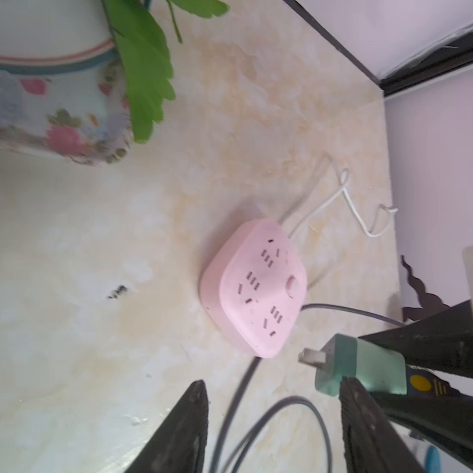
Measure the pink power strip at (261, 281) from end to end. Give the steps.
Real span ≈ 10.2 cm
Edge pixels: (225, 335), (290, 240)
Apparent span = √((290 - 225)² + (335 - 240)²) = 115 px
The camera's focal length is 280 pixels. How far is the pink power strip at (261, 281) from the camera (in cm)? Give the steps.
Depth = focal length × real span / apparent span = 280 × 10.2 / 115 = 24.8 cm
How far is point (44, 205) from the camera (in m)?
0.155
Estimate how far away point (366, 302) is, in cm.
48.1
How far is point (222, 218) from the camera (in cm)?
25.2
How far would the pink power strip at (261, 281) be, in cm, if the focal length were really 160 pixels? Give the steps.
Depth = focal length × real span / apparent span = 160 × 10.2 / 115 = 14.2 cm
